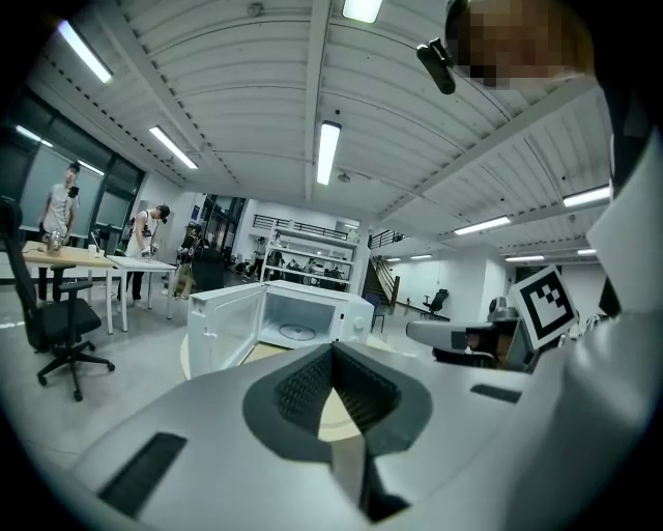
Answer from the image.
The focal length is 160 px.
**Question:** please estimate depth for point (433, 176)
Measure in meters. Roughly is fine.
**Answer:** Around 2.00 meters

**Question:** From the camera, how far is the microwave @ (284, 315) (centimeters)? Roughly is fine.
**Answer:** Around 80 centimeters

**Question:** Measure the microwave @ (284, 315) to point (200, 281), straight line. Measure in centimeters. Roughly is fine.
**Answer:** Around 155 centimeters

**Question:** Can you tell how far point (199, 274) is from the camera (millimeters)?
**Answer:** Around 1585 millimeters

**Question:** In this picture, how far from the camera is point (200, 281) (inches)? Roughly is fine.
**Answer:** Around 62 inches

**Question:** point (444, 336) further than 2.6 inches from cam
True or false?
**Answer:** True

